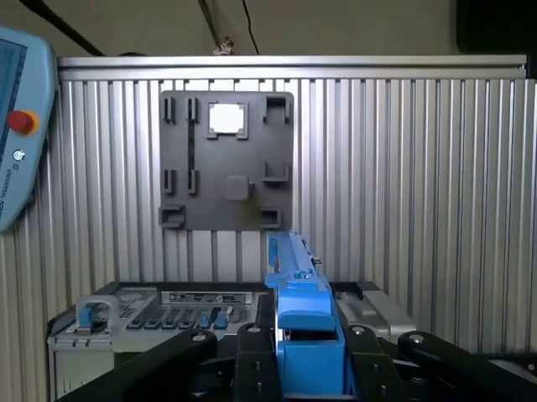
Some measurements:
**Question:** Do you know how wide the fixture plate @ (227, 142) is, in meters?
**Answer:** 0.205 meters

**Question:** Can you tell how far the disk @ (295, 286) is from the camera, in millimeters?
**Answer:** 131 millimeters

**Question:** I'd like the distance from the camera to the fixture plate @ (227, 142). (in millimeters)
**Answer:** 516 millimeters

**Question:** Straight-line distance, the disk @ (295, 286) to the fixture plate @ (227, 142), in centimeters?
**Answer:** 41.3 centimeters

